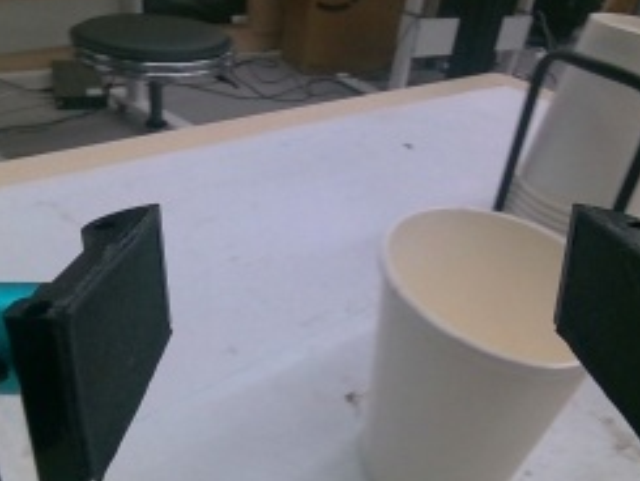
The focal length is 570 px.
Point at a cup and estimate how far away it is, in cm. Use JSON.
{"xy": [471, 367], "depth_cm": 14.6}
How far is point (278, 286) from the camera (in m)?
0.300
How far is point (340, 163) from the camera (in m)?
0.436
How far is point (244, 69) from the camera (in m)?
2.615
